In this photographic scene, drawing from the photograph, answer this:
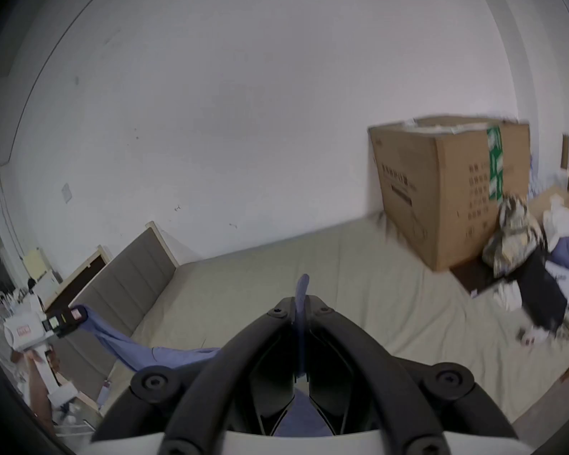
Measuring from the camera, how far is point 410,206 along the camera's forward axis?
2.379ft

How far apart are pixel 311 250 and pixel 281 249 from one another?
0.203 metres

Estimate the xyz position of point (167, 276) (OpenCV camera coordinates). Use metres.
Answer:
(-0.823, 0.356, 1.270)

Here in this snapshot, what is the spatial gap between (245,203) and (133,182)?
80.9 cm

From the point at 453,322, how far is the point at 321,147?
975 millimetres

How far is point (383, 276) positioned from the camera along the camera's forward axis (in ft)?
2.380

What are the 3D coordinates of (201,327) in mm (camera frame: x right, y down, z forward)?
(-392, 469, 841)

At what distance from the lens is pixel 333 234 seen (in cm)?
113.4

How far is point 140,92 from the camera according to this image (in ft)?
2.781

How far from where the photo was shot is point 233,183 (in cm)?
111.3

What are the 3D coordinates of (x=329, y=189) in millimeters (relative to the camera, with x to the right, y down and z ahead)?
(253, -214, 1108)

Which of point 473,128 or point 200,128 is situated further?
point 200,128

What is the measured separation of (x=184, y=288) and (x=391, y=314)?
1175mm

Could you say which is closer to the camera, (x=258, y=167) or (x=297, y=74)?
(x=297, y=74)

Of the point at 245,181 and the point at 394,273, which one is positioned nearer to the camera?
the point at 394,273

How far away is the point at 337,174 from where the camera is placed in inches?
42.05

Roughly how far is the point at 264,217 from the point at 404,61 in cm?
122.4

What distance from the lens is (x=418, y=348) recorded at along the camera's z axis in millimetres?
434

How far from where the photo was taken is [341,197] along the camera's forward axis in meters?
1.129

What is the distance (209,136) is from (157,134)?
35.2 centimetres

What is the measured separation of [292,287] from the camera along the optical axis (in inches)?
34.86
